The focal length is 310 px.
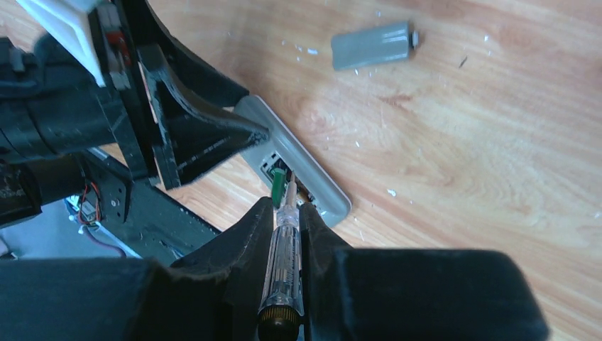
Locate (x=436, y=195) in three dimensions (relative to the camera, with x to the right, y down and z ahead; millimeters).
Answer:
(102, 19, 224)

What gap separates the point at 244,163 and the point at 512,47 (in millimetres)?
224

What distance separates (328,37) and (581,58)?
5.96 inches

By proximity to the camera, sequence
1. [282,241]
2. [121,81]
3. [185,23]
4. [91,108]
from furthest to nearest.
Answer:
[185,23] → [91,108] → [121,81] → [282,241]

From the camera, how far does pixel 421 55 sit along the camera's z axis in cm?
20.2

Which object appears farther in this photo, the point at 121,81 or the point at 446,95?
the point at 446,95

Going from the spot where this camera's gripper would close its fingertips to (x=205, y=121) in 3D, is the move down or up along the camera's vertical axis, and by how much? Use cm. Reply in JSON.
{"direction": "up", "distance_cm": 4.7}

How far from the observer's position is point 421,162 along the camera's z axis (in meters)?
0.222

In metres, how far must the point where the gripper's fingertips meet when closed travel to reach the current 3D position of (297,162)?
0.099

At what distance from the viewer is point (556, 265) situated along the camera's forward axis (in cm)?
20.2

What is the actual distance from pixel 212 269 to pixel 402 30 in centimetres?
19.1

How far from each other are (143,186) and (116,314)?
0.392 metres

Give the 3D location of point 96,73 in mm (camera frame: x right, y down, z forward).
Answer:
(-90, -42, 135)

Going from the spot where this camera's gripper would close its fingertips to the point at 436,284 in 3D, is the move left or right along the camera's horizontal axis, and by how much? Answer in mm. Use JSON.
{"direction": "right", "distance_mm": 20}

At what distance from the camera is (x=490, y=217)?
8.34 inches

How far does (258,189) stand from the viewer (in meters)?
0.299

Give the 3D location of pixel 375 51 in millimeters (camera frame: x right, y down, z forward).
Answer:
(53, -80, 208)

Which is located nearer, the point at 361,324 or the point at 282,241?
the point at 361,324

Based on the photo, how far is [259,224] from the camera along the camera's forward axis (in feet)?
0.349

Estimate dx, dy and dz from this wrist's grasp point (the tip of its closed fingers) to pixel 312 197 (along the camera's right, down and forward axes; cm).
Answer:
(1.8, 0.5, 10.4)

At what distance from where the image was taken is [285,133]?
0.247m

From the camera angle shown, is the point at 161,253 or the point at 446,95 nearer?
the point at 446,95

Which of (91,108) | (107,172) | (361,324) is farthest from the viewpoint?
(107,172)

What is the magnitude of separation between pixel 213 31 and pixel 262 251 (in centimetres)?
23.6

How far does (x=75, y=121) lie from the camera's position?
0.161 metres

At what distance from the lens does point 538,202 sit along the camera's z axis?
0.643 feet

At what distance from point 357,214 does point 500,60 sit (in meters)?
0.148
